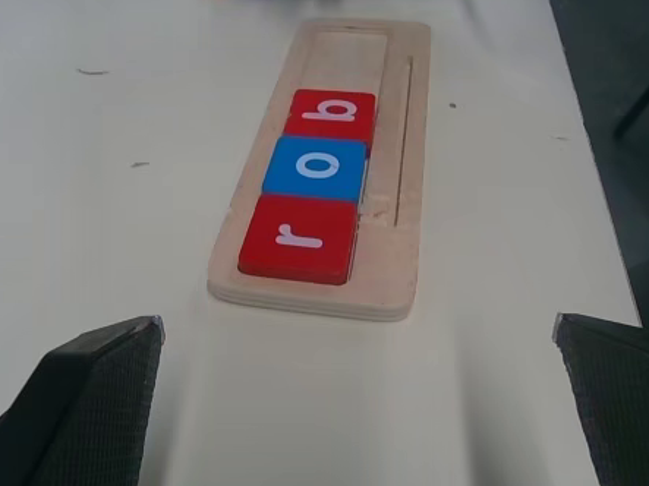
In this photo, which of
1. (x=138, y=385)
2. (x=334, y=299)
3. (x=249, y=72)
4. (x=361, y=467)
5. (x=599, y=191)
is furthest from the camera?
(x=249, y=72)

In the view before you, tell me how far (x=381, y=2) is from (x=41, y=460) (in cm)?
31.3

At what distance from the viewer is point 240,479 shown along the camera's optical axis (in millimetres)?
143

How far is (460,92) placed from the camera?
26.4 cm

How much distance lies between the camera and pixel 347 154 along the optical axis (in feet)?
0.705

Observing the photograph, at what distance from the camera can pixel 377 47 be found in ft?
0.946

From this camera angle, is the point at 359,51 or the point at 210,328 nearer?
the point at 210,328

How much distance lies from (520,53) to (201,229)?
0.600 feet

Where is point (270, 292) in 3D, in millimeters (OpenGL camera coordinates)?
(-17, -15, -178)

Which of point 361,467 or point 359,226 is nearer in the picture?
point 361,467

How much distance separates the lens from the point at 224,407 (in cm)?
15.7

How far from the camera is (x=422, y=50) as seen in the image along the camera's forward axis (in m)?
0.283

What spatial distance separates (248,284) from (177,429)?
0.049 meters

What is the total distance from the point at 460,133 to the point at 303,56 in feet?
0.290

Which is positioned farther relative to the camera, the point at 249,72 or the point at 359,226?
the point at 249,72

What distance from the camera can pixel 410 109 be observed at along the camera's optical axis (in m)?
0.249

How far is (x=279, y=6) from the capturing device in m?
0.323

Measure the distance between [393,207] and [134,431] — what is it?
13.7 centimetres

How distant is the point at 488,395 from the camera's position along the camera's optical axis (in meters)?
0.160

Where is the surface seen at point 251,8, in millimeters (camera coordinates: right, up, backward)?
(-40, 127, -322)

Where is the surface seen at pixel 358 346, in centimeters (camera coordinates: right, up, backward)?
(1.0, -3.1, -17.1)

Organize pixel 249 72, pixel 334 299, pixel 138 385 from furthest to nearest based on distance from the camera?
pixel 249 72, pixel 334 299, pixel 138 385

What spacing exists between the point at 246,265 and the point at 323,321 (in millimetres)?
29
